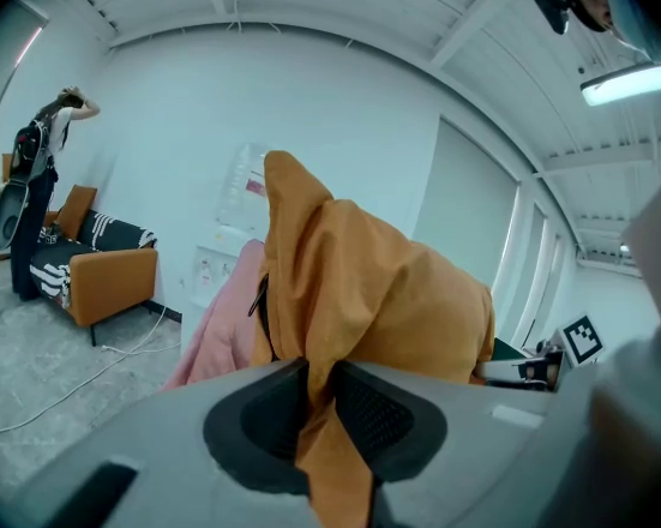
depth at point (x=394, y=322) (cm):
11
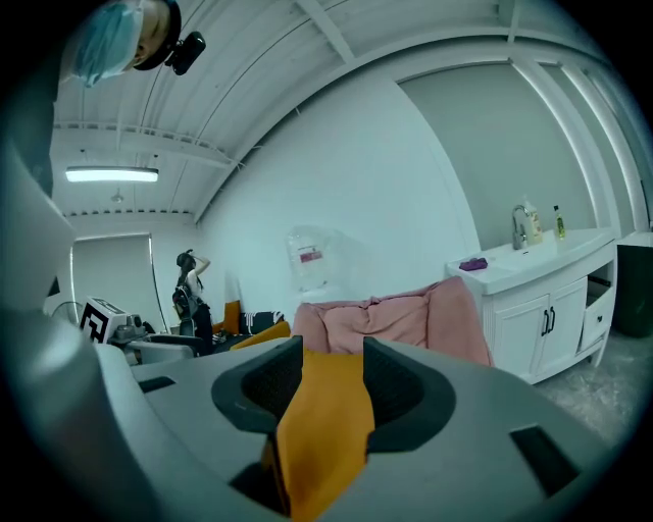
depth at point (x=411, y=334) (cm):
41
